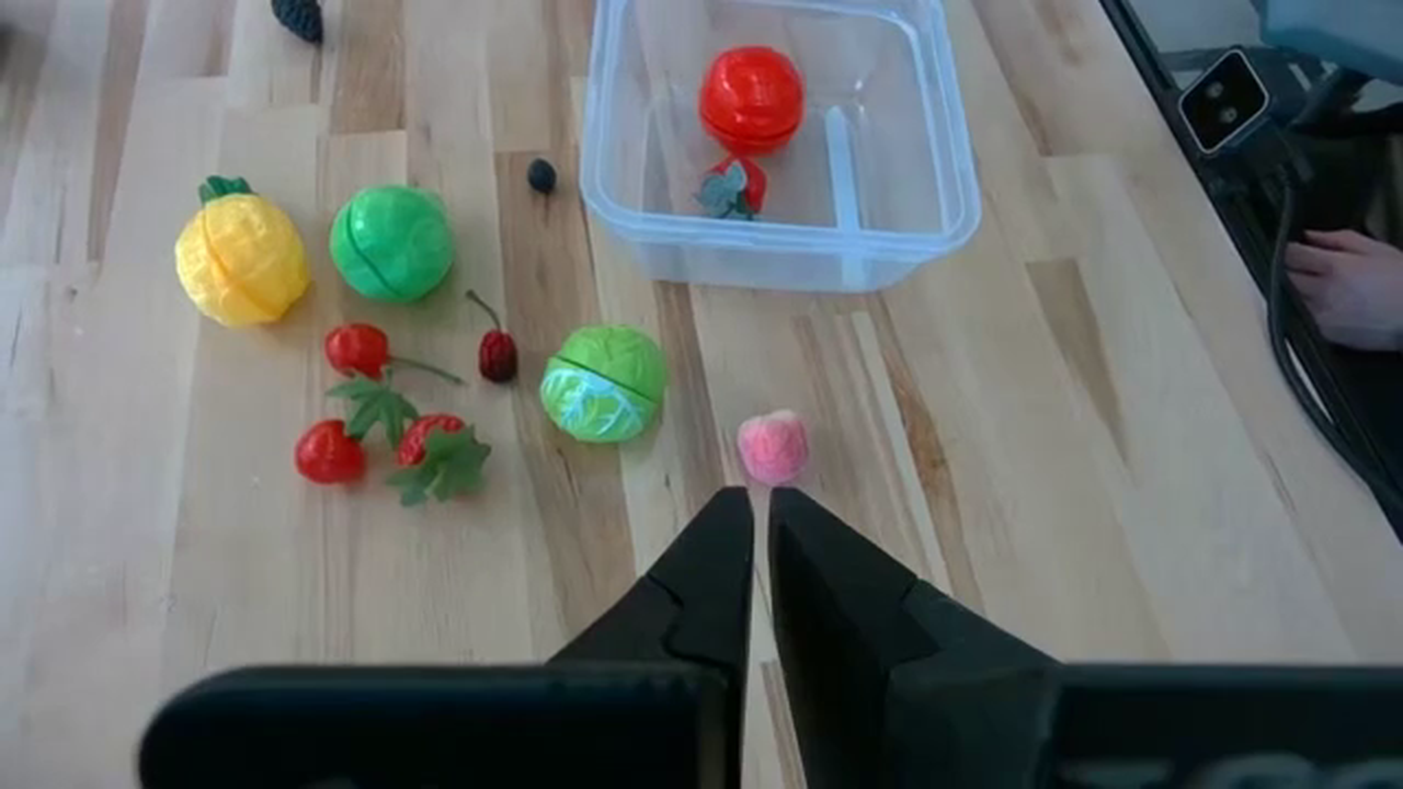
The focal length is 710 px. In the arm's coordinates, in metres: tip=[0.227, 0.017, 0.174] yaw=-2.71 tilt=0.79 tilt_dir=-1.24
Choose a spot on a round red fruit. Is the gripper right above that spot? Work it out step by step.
Round red fruit: pixel (748, 97)
Where the gripper would land: (689, 655)
Error right in the picture ≈ 0.026 m
Error up in the picture ≈ 0.261 m
Picture right, in the arm's axes = (cos(yaw), sin(yaw)) = (cos(-2.71), sin(-2.71)) = (-0.908, -0.418)
Picture up, in the arm's axes = (-sin(yaw), cos(yaw)) = (0.418, -0.908)
Move = error right * picture right + error up * picture up = 0.026 * (-0.908, -0.418) + 0.261 * (0.418, -0.908) = (0.085, -0.248) m
New position = tip + move = (0.227, 0.017) + (0.085, -0.248) = (0.312, -0.231) m
Distance to move = sqrt(0.085^2 + (-0.248)^2) = 0.262 m
Lined up (within 0.02 m)? 0.262 >= 0.02, so no
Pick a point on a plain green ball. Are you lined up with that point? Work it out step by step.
Plain green ball: pixel (393, 242)
Where the gripper would land: (689, 655)
Error right in the picture ≈ -0.130 m
Error up in the picture ≈ 0.161 m
Picture right, in the arm's axes = (cos(yaw), sin(yaw)) = (cos(-2.71), sin(-2.71)) = (-0.908, -0.418)
Picture up, in the arm's axes = (-sin(yaw), cos(yaw)) = (0.418, -0.908)
Move = error right * picture right + error up * picture up = -0.130 * (-0.908, -0.418) + 0.161 * (0.418, -0.908) = (0.185, -0.092) m
New position = tip + move = (0.227, 0.017) + (0.185, -0.092) = (0.412, -0.075) m
Distance to move = sqrt(0.185^2 + (-0.092)^2) = 0.207 m
Lined up (within 0.02 m)? 0.207 >= 0.02, so no
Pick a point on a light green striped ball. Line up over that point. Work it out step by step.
Light green striped ball: pixel (603, 382)
Where the gripper would land: (689, 655)
Error right in the picture ≈ -0.037 m
Error up in the picture ≈ 0.099 m
Picture right, in the arm's axes = (cos(yaw), sin(yaw)) = (cos(-2.71), sin(-2.71)) = (-0.908, -0.418)
Picture up, in the arm's axes = (-sin(yaw), cos(yaw)) = (0.418, -0.908)
Move = error right * picture right + error up * picture up = -0.037 * (-0.908, -0.418) + 0.099 * (0.418, -0.908) = (0.075, -0.074) m
New position = tip + move = (0.227, 0.017) + (0.075, -0.074) = (0.302, -0.057) m
Distance to move = sqrt(0.075^2 + (-0.074)^2) = 0.105 m
Lined up before the move (within 0.02 m)? 0.105 >= 0.02, so no
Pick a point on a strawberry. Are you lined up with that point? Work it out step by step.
Strawberry: pixel (735, 187)
Where the gripper would land: (689, 655)
Error right in the picture ≈ 0.020 m
Error up in the picture ≈ 0.218 m
Picture right, in the arm's axes = (cos(yaw), sin(yaw)) = (cos(-2.71), sin(-2.71)) = (-0.908, -0.418)
Picture up, in the arm's axes = (-sin(yaw), cos(yaw)) = (0.418, -0.908)
Move = error right * picture right + error up * picture up = 0.020 * (-0.908, -0.418) + 0.218 * (0.418, -0.908) = (0.073, -0.206) m
New position = tip + move = (0.227, 0.017) + (0.073, -0.206) = (0.300, -0.189) m
Distance to move = sqrt(0.073^2 + (-0.206)^2) = 0.219 m
Lined up (within 0.02 m)? 0.219 >= 0.02, so no
